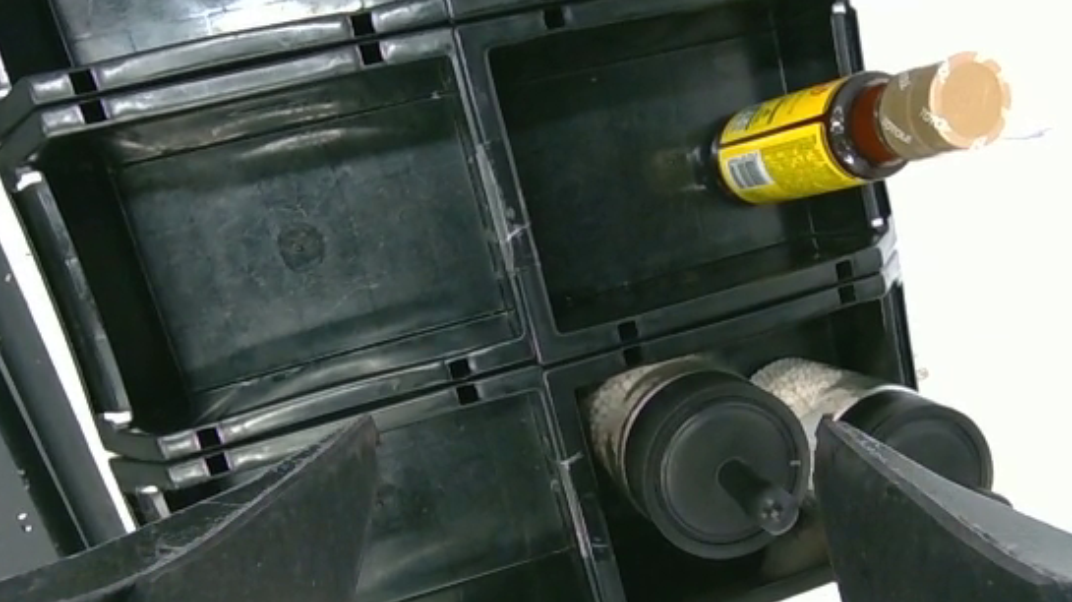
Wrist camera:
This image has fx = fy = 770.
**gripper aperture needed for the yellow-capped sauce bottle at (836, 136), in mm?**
Somewhere near 36 millimeters.

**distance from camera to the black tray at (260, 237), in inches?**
Its depth is about 13.0 inches.

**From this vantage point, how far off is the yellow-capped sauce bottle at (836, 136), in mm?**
I'd estimate 258 millimeters.

